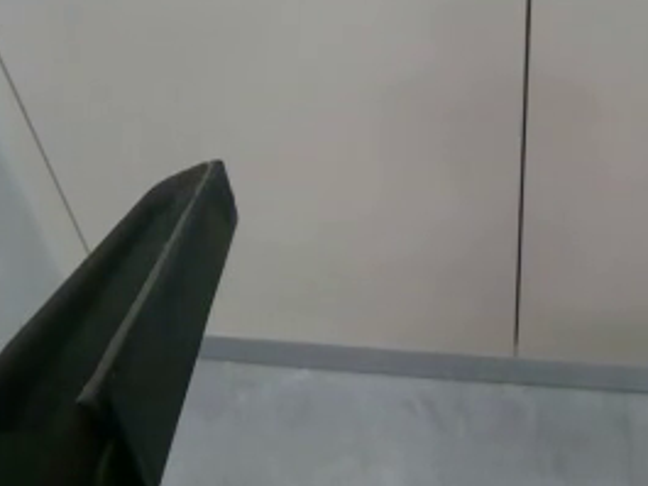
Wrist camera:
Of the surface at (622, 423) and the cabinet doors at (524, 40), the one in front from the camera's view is the cabinet doors at (524, 40).
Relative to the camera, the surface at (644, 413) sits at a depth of eighty-one centimetres.
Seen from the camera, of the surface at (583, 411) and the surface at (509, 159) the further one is the surface at (583, 411).
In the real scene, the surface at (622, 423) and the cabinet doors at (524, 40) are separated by forty-seven centimetres, point to point.
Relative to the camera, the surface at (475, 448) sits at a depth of eighty-two centimetres.
